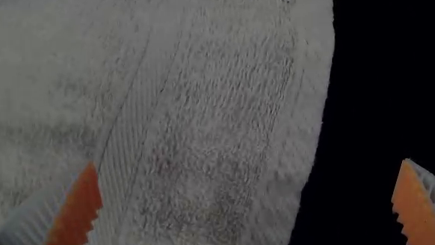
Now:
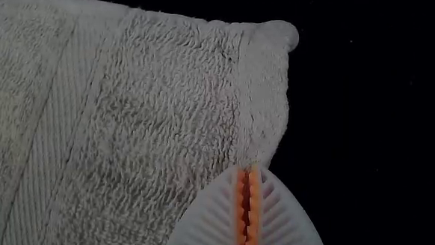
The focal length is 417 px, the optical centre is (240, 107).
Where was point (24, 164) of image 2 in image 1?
[120, 104]
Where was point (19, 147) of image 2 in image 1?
[114, 91]
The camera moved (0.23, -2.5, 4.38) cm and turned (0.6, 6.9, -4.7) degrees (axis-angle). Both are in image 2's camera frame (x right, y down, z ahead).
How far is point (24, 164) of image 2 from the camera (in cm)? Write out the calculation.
In image 1: (120, 104)
Lens distortion: too large to triangulate
Depth by eye ≈ 12.5 cm
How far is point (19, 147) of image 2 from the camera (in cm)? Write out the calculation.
In image 1: (114, 91)
Lens distortion: too large to triangulate
Depth by eye ≈ 12.7 cm
